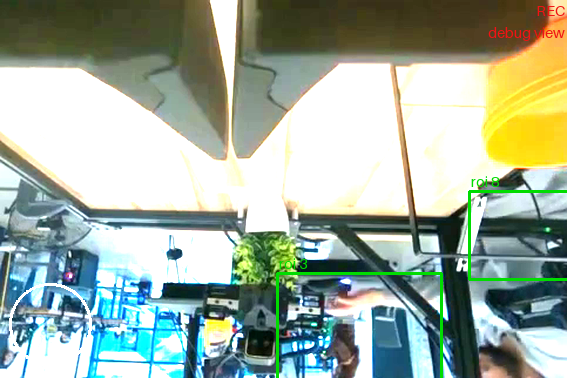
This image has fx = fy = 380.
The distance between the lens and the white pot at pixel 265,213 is 26.8 in.
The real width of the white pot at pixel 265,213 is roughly 2.7 in.
